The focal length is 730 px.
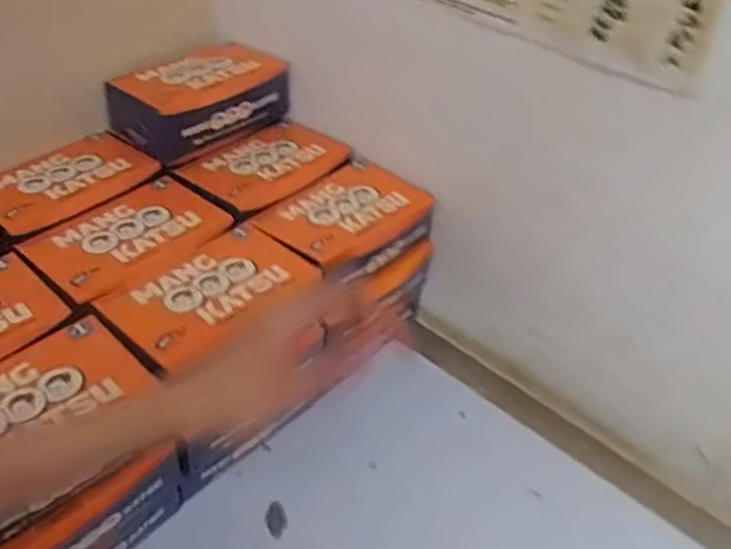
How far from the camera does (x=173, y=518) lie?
2.234 feet

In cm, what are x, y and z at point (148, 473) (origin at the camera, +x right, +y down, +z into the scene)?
(-17.2, 15.7, 58.3)

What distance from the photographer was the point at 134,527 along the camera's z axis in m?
0.622

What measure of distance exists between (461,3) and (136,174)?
36.7 cm

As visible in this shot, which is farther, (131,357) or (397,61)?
(397,61)

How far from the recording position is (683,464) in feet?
2.410

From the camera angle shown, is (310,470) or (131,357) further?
(310,470)

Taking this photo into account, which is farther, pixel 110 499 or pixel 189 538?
pixel 189 538

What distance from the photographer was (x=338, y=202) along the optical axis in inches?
29.31

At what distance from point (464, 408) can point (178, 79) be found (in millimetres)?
478

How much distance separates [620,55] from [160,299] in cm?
43.1

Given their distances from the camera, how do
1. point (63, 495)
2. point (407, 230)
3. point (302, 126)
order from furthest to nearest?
point (302, 126)
point (407, 230)
point (63, 495)

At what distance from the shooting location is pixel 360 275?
0.707 m

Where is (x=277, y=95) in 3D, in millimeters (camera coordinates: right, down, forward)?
(-102, -207, 833)

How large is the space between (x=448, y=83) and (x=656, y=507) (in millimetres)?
494

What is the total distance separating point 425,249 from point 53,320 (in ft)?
1.329

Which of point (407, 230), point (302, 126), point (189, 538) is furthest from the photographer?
point (302, 126)

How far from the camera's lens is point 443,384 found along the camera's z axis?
2.689 feet

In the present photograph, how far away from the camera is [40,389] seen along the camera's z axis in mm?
544

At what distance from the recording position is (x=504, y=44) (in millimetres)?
739

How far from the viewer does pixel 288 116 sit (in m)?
0.854

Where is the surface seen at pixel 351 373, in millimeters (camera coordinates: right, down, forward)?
(-16, 108, 800)

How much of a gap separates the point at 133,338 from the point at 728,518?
0.585m
